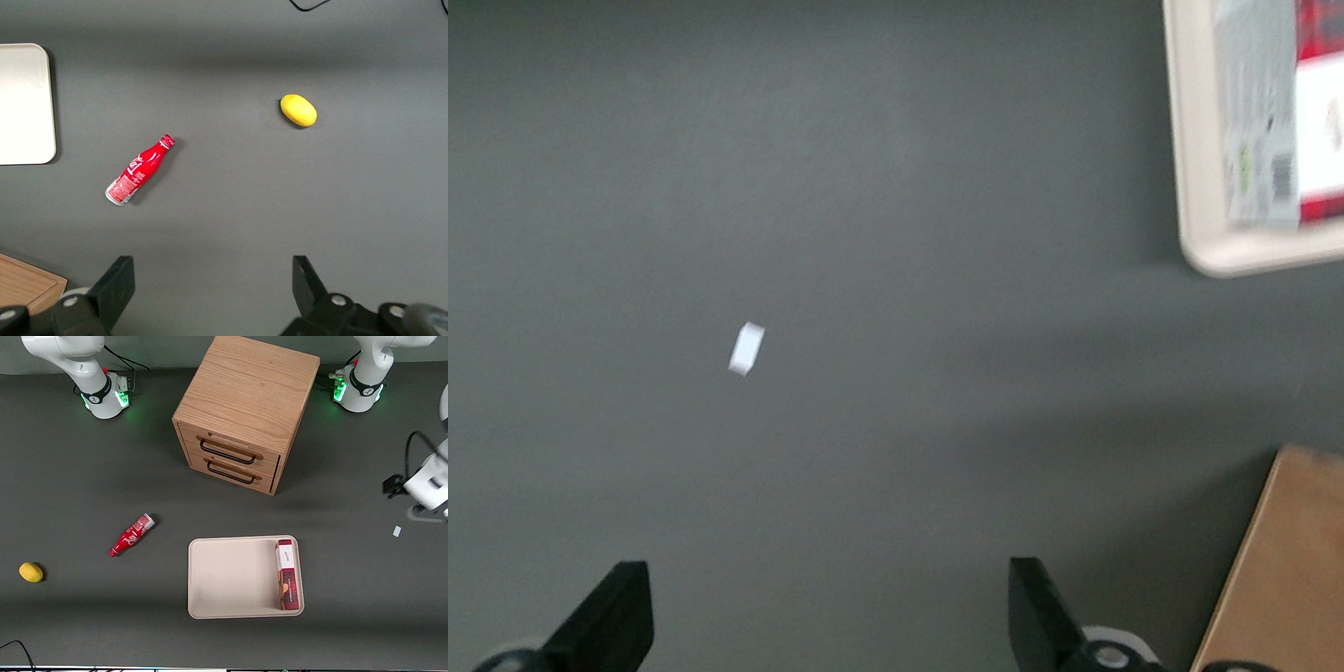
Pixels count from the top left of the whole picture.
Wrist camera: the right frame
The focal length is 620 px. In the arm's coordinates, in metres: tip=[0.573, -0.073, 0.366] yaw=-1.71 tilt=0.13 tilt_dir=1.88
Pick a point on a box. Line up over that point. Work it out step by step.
Box: at (1294, 89)
Spot straight below the gripper: (903, 334)
Offset right in the picture ≈ 0.234 m
Offset up in the picture ≈ 0.164 m
Picture right, in the arm's axes = (cos(yaw), sin(yaw)) = (cos(-1.71), sin(-1.71)) = (-0.139, -0.990)
Picture up, in the arm's axes = (-sin(yaw), cos(yaw)) = (0.990, -0.139)
Move = offset right × picture right + offset up × picture up = 0.234 × (-0.139, -0.990) + 0.164 × (0.990, -0.139) = (0.130, -0.254) m
Target = tip + move = (0.573, -0.073) + (0.130, -0.254) = (0.703, -0.327) m
Distance to move = √(0.130² + (-0.254)²) = 0.285 m
Lined up before moving (within 0.02 m)? 0.285 ≥ 0.02, so no
